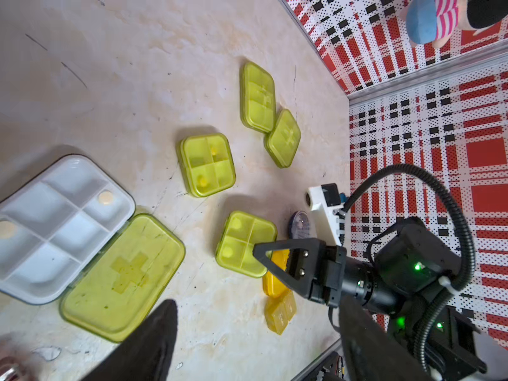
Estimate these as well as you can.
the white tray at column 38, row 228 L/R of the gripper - Left
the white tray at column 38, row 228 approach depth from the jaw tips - 0.070 m
